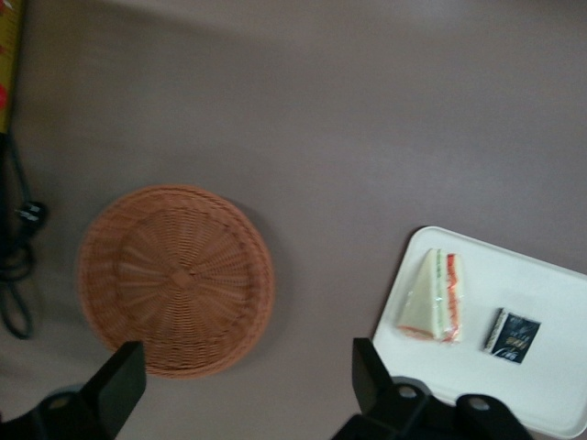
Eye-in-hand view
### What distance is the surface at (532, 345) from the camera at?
About 568 mm.

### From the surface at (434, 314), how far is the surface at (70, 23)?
About 720 mm.

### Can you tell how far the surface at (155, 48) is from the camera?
About 535 mm.

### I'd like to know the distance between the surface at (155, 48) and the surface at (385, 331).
About 567 mm.

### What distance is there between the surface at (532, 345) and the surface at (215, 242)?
About 532 mm.

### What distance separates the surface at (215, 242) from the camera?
About 552 mm.

